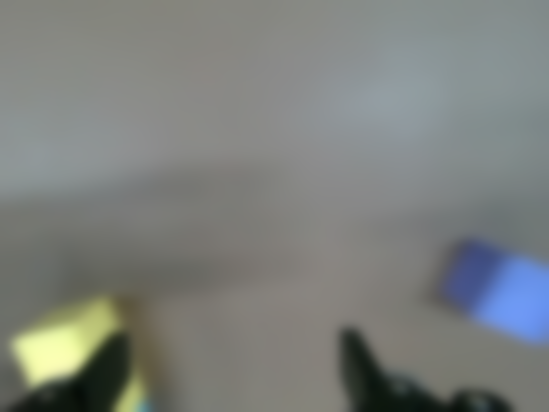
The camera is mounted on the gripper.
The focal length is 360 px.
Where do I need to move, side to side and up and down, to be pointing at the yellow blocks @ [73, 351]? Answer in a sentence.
In the wrist camera view, aligning the jaws with the yellow blocks @ [73, 351] takes a move of 0.150 m to the left and 0.083 m down.

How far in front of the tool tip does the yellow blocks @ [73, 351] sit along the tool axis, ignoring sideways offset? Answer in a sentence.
Measured along the approach axis, the fingertips are short of the yellow blocks @ [73, 351] by 0.137 m.

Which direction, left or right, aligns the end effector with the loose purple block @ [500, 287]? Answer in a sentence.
Measured against the claw, the loose purple block @ [500, 287] lies right.

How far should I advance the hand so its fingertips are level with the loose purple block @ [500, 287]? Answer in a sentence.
The approach depth from the fingertips to the loose purple block @ [500, 287] is about 0.112 m.

